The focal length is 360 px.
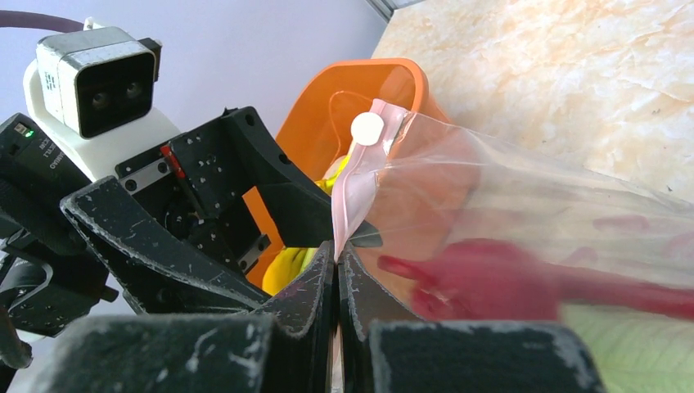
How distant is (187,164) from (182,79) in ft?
1.76

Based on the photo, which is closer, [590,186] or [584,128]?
[590,186]

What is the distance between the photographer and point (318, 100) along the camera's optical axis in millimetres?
557

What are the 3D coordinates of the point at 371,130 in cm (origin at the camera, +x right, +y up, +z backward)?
(1.2, 3.2, -16.6)

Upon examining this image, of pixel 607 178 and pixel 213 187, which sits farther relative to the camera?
pixel 607 178

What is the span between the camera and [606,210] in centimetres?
33.3

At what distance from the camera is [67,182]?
213mm

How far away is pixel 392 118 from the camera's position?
16.5cm

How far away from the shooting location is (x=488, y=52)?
1.762ft

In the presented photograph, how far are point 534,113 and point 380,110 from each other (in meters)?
0.35

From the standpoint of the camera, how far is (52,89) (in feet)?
0.51

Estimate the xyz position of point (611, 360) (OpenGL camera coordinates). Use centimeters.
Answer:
(21.6, -13.2, -28.5)

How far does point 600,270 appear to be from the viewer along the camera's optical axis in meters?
0.32

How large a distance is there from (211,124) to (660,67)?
0.43 metres

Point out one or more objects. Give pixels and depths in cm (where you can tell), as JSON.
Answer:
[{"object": "bag", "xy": [532, 196]}, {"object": "pink zipper", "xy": [340, 205], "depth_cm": 14.5}]

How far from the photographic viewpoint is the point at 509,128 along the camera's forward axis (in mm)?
453

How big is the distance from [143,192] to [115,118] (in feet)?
0.13

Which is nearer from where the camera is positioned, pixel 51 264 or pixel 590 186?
pixel 51 264
